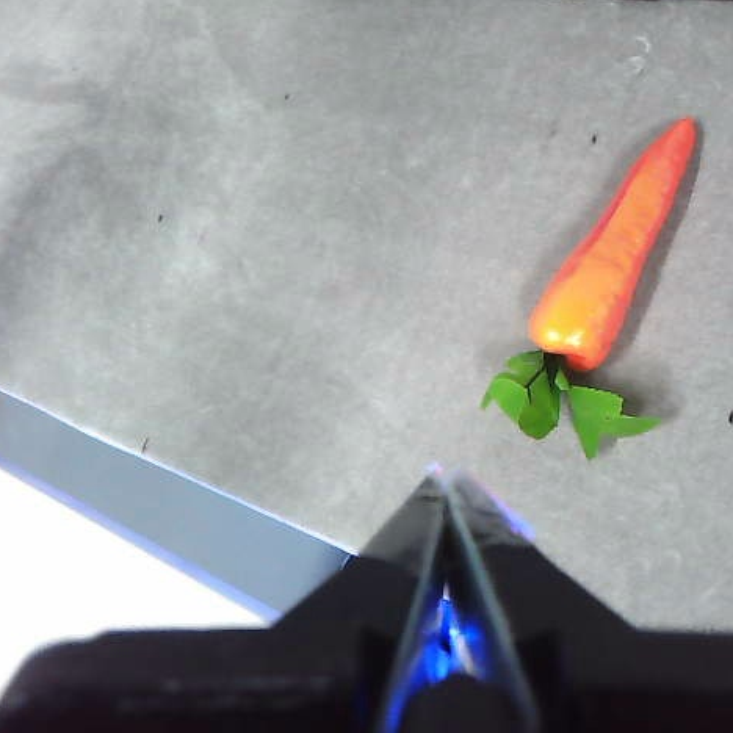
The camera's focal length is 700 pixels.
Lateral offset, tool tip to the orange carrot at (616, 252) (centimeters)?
Right 8.2 centimeters

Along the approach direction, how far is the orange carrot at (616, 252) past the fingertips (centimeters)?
22.2 centimeters

